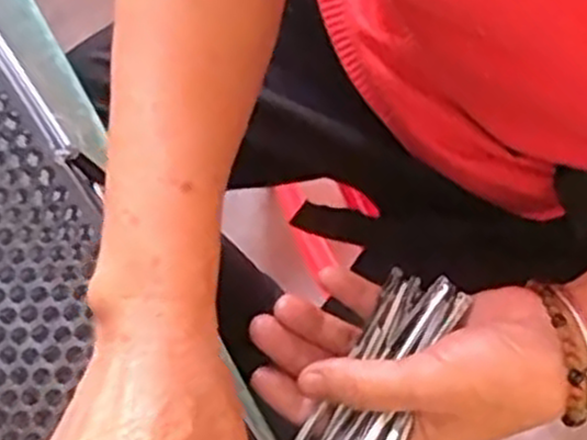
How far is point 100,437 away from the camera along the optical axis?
29.4cm

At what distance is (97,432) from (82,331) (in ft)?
0.320

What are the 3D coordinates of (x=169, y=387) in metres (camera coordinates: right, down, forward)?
(-0.046, 0.063, 0.305)

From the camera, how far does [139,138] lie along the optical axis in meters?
0.347

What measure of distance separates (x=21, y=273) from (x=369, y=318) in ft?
0.556

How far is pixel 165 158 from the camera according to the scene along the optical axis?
33.9 cm

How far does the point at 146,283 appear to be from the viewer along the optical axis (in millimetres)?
328

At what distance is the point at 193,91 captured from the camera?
34.6cm

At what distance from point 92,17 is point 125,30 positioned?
879 mm

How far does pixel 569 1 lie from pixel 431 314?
5.49 inches

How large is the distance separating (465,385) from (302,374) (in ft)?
0.240

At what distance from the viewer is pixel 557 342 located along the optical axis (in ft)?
1.035

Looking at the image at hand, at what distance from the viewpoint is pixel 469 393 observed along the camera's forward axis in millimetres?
315

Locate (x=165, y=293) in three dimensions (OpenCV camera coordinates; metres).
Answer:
(-0.050, 0.030, 0.326)

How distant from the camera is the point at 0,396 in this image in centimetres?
38.4

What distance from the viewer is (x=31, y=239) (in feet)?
1.327

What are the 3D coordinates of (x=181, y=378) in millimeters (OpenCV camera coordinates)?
(-42, 60, 310)
